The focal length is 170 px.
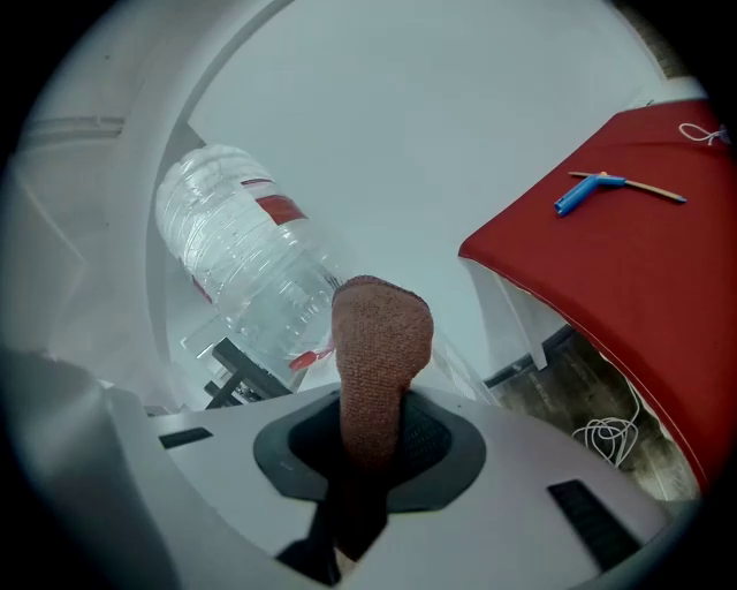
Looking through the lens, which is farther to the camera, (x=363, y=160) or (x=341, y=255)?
(x=341, y=255)

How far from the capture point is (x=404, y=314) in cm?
8.9

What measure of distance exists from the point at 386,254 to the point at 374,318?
0.504m

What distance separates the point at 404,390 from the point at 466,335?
701 millimetres

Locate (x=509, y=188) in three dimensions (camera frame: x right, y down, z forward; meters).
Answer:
(0.436, -0.344, 0.416)

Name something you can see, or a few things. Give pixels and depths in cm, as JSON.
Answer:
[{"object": "cloth", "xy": [381, 341], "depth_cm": 8.1}]

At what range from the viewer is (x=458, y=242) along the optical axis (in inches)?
20.38

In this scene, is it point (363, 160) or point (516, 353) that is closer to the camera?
point (363, 160)

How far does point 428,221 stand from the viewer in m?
0.505

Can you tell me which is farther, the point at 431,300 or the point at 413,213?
the point at 431,300

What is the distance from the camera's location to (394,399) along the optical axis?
0.255ft

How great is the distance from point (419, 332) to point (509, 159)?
2.205 ft

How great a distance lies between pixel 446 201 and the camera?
471 mm

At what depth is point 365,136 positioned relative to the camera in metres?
0.416

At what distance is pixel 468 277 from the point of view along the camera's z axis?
56.0cm

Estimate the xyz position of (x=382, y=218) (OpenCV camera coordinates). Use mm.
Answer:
(32, -245, 519)

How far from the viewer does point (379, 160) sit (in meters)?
0.445

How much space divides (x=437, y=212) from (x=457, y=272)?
21.2 cm
